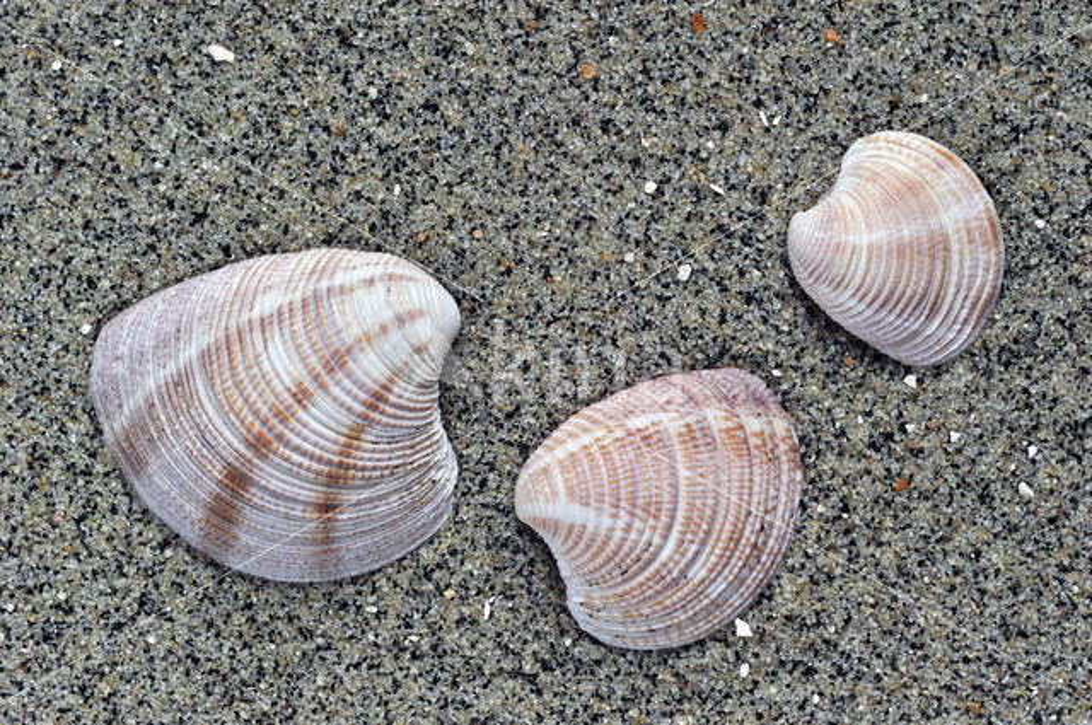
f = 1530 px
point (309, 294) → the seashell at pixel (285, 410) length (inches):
0.4
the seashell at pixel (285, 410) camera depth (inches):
5.0
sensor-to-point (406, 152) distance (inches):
5.3
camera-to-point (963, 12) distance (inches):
5.3
